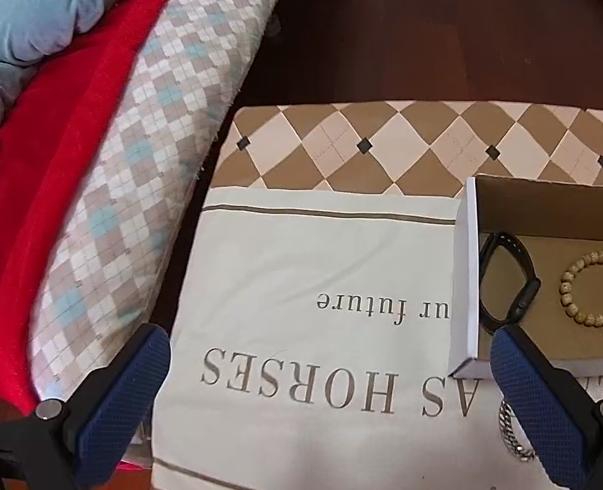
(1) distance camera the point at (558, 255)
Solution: 0.264 m
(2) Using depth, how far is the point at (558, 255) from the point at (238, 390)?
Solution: 0.270 m
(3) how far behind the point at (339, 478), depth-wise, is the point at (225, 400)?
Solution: 0.039 m
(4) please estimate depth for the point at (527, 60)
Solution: 0.967 m
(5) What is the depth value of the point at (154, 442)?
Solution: 0.262 m
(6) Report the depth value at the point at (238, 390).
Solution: 0.272 m
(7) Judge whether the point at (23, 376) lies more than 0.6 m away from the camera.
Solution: no
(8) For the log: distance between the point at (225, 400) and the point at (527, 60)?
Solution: 1.238 m
